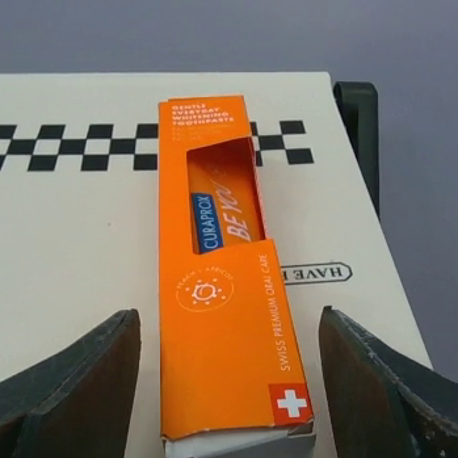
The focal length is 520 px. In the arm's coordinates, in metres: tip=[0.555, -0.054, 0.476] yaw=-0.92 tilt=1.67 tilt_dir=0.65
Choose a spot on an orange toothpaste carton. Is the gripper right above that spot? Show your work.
Orange toothpaste carton: at (236, 399)
Spot straight below the gripper: (228, 319)
Gap right in the image ≈ 0.001 m
Gap up in the image ≈ -0.032 m
Image right, in the arm's axes = (cos(yaw), sin(yaw)) = (cos(-0.92), sin(-0.92)) = (0.606, -0.796)
Image up, in the arm's axes = (-sin(yaw), cos(yaw)) = (0.796, 0.606)
Move = gap right × image right + gap up × image up = 0.001 × (0.606, -0.796) + (-0.032) × (0.796, 0.606) = (-0.025, -0.020) m
New position = tip + move = (0.555, -0.054) + (-0.025, -0.020) = (0.530, -0.074) m
Distance to move = √((-0.025)² + (-0.020)²) = 0.032 m
Lined up (within 0.02 m)? 0.032 ≥ 0.02, so no
